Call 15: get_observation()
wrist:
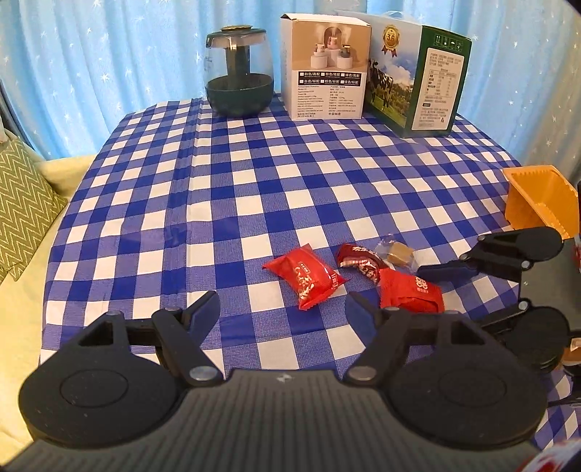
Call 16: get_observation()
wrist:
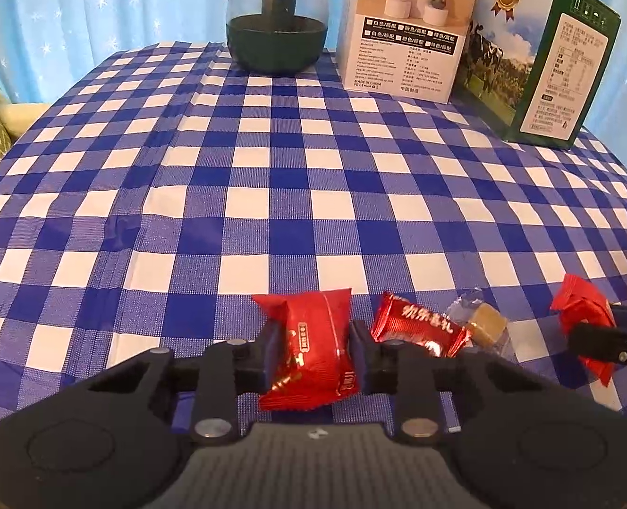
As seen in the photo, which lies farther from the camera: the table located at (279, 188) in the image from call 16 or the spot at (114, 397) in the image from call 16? The table located at (279, 188) in the image from call 16
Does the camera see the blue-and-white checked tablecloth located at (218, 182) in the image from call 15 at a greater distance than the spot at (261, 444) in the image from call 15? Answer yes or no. Yes
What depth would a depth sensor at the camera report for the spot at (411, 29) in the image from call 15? Approximately 28.5 centimeters
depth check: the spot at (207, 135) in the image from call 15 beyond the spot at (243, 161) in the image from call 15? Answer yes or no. Yes
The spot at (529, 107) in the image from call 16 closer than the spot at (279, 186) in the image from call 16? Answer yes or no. No
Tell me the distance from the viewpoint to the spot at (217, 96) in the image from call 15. Approximately 41.4 centimeters
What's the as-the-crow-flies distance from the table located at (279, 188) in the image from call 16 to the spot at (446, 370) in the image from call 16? Approximately 17.9 centimeters
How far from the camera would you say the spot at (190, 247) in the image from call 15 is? Approximately 25.6 centimeters
